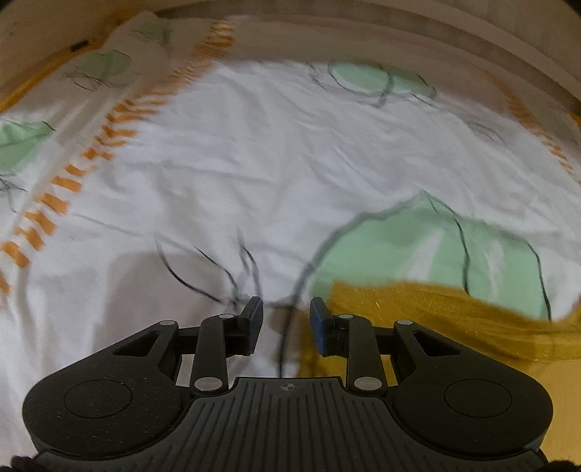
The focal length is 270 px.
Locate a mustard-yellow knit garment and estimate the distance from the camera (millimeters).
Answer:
[436,309], 153 millimeters

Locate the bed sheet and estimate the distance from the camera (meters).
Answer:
(291,163), 0.244 meters

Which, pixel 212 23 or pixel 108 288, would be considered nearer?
pixel 108 288

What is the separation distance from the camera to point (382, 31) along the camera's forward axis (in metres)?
0.55

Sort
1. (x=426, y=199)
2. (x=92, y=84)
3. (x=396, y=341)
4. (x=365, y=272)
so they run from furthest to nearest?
1. (x=92, y=84)
2. (x=426, y=199)
3. (x=365, y=272)
4. (x=396, y=341)

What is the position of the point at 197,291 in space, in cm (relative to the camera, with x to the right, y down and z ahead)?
(-5.7, 3.1, 16.4)

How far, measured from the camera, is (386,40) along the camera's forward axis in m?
0.53

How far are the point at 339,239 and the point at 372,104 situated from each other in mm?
278

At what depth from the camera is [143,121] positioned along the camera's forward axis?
302 millimetres

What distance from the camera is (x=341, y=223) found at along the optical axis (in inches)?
7.64

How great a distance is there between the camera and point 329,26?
559mm

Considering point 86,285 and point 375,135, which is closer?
point 86,285

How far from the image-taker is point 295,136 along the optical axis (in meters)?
0.27

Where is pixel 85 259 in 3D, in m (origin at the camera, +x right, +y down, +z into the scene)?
(-0.160, 0.014, 0.170)

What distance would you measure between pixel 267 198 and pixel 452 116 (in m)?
0.33

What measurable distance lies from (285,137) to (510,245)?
24.4 cm

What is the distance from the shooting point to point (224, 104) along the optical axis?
1.062ft

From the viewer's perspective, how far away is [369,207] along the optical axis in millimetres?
210

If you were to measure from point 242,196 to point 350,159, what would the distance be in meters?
0.11
